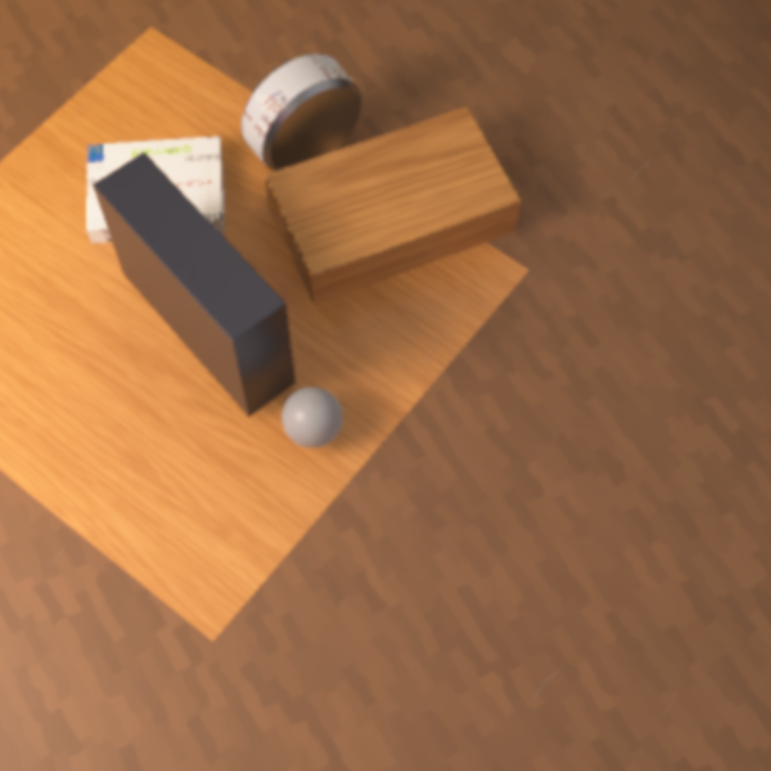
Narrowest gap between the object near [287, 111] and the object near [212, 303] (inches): 3.2
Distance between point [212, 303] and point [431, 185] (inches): 8.0
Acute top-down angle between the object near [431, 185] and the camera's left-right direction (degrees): 23
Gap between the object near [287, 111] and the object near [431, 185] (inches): 0.4
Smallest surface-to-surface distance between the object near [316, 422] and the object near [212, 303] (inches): 0.6
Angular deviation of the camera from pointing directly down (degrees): 26
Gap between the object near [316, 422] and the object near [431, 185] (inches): 3.0
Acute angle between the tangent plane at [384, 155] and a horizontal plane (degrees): 0
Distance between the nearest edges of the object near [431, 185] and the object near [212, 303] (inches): 1.9
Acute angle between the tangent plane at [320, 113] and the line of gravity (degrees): 0
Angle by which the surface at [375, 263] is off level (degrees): 89
